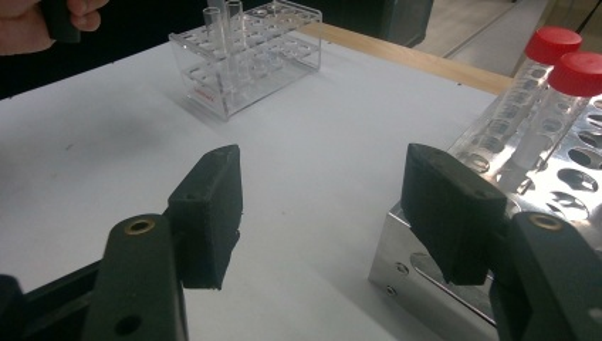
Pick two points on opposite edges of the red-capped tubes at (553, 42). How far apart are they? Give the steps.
True size ≈ 2.1 cm
Edge pixels: (546, 65), (559, 27)
Size in the image = sqrt((559 - 546)^2 + (65 - 27)^2) = 40 px
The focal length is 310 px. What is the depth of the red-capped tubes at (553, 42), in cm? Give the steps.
Distance = focal length * true size / size in the image = 310 * 2.1 / 40 = 16.3 cm
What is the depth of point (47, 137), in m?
0.32
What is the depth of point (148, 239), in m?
0.07
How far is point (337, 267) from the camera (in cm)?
21.2
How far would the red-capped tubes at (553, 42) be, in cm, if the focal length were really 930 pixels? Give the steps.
Distance = focal length * true size / size in the image = 930 * 2.1 / 40 = 48.8 cm
